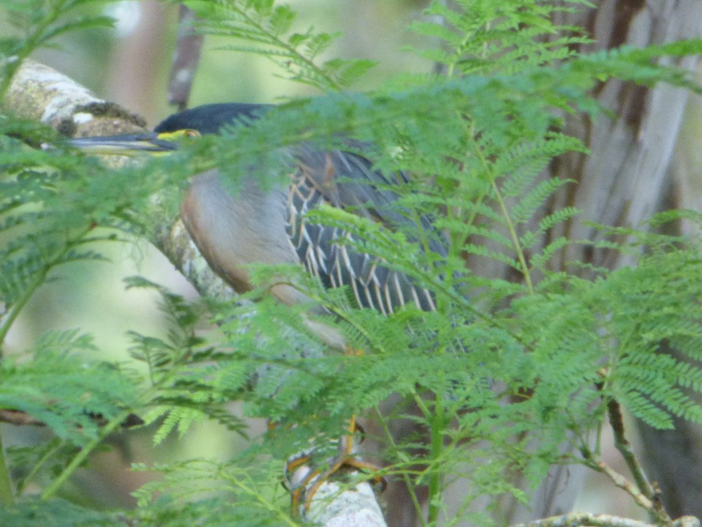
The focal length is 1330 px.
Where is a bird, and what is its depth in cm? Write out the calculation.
Pixel: (288, 225)
Edge pixels: (169, 116), (391, 311)
Size in the image = sqrt((391 - 169)^2 + (311 - 116)^2) = 295 px
True size ≈ 14.5 cm
Depth = focal length * true size / size in the image = 1330 * 14.5 / 295 = 65.4 cm
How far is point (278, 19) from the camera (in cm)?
43.3
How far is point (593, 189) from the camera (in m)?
0.66
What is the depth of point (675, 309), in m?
0.39
